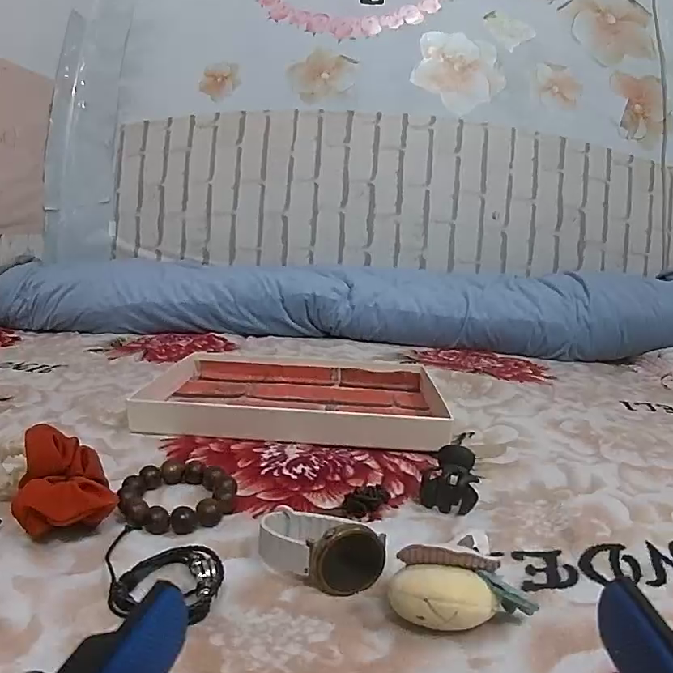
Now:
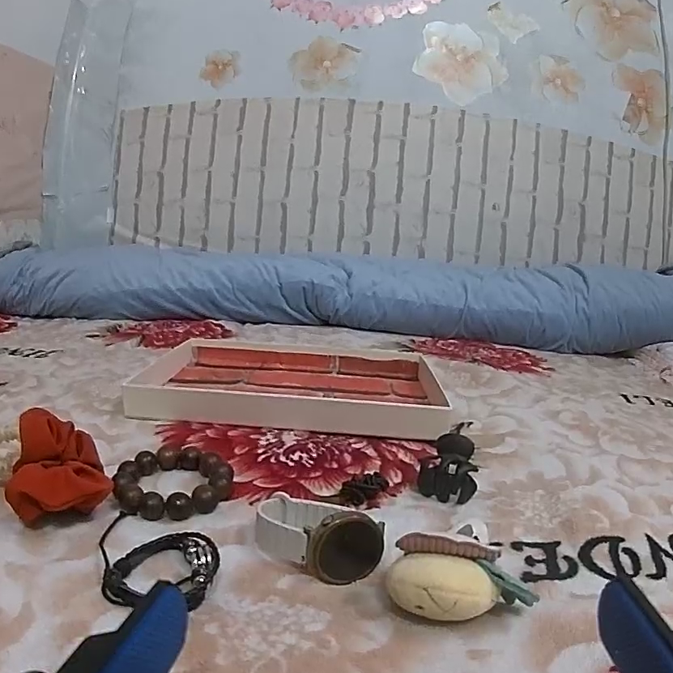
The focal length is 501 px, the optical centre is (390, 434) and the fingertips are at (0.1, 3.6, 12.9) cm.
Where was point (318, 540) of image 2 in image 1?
[321, 552]
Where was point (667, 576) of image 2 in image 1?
[667, 582]
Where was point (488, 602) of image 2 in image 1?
[488, 612]
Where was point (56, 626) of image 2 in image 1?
[64, 638]
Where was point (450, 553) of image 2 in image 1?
[450, 564]
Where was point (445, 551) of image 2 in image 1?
[445, 561]
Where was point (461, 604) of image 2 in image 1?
[461, 614]
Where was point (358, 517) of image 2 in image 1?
[360, 530]
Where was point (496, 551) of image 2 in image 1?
[495, 561]
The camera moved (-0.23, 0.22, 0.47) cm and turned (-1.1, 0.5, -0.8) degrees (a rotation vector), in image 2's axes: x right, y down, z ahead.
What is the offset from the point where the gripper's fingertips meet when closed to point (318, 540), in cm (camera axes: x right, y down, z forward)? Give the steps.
In image 1: (321, 552)
Lens distortion: small
With the camera's turn undone = (321, 552) rotated by (1.1, -0.5, 0.8) degrees = (315, 541)
Shift in x = 315 − 318 = -3 px, too small to triangulate
Depth by eye ≈ 26.3 cm
Right of the camera = (x − centre x) × depth ÷ focal length = (318 − 390) × 26.3 ÷ 501 = -3.8 cm
Down from the camera = (y − centre y) × depth ÷ focal length = (540 − 434) × 26.3 ÷ 501 = 5.6 cm
Offset = (right, down, depth) − fingertips = (-3.8, 5.6, 26.3) − (0.1, 3.6, 12.9) = (-3.9, 2.0, 13.4) cm
If I closed now, would that point be between the fingertips? no
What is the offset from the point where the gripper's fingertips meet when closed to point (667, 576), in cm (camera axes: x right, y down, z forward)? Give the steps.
In image 1: (667, 582)
Lens distortion: too large to triangulate
Depth by eye ≈ 28.0 cm
Right of the camera ≈ 18.0 cm
Down from the camera ≈ 9.2 cm
Offset = (right, down, depth) − fingertips = (18.0, 9.2, 28.0) − (0.1, 3.6, 12.9) = (17.9, 5.6, 15.1) cm
If I closed now, would that point be between the fingertips? no
